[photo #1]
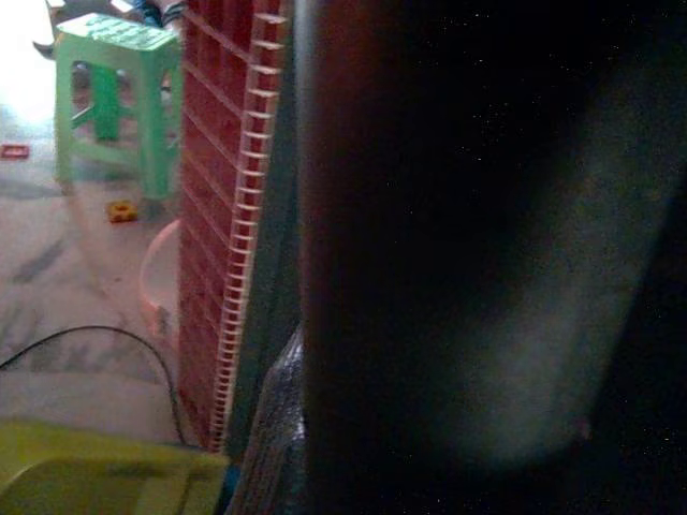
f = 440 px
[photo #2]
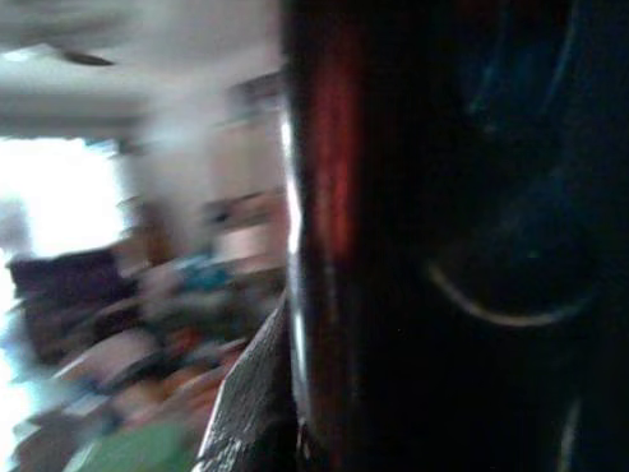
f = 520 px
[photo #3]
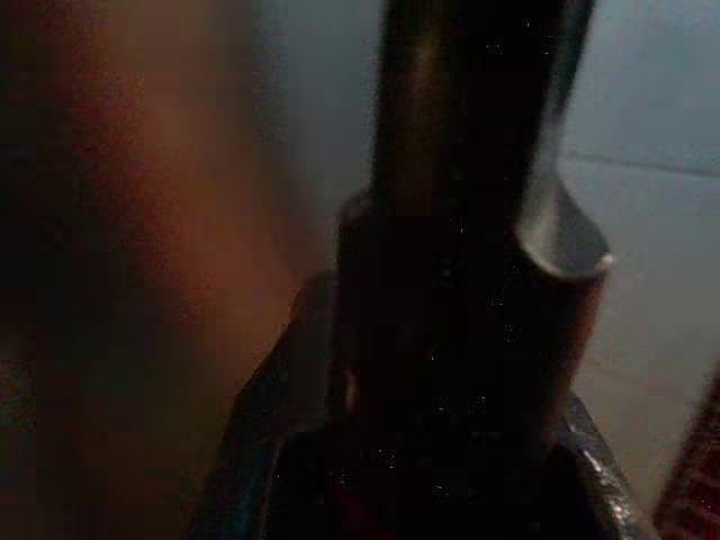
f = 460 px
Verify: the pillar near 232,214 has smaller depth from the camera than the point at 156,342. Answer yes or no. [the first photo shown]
Yes.

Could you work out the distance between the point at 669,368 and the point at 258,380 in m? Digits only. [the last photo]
0.523

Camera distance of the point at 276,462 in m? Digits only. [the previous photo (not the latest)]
0.061

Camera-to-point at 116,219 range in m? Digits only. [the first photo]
1.214

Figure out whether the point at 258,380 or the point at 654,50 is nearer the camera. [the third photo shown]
point at 258,380

